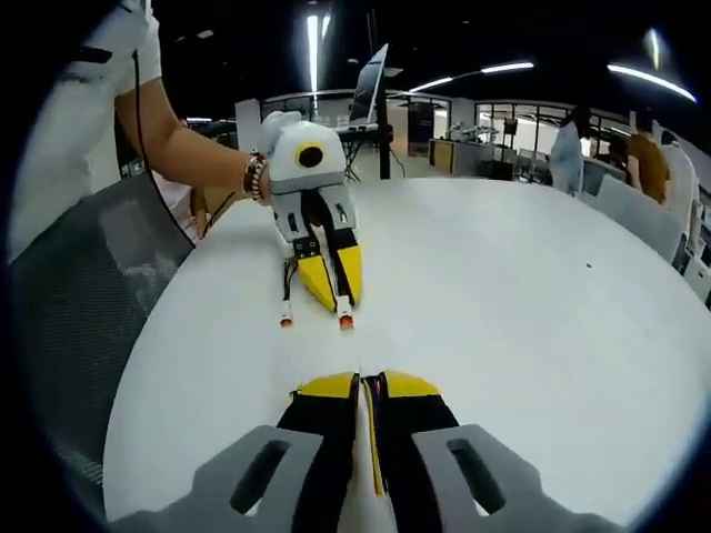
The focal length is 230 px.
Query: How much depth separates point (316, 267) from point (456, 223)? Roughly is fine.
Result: 0.16 m
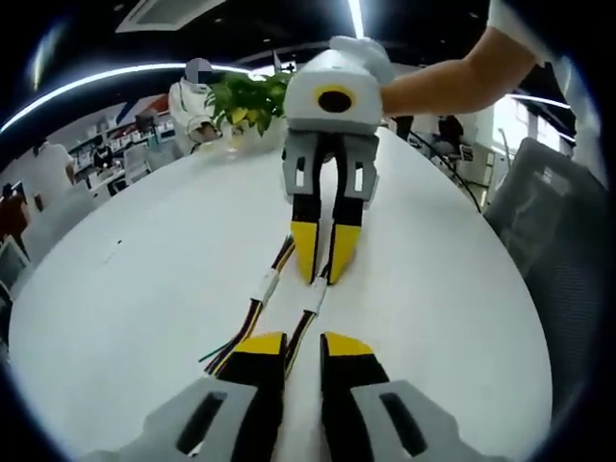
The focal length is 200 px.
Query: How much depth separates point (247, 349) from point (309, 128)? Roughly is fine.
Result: 0.07 m
